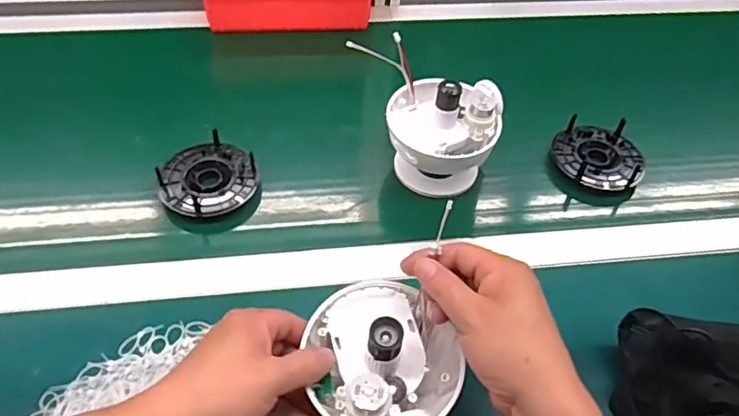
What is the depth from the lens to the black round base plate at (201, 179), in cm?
60.8
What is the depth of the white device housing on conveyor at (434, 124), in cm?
61.7
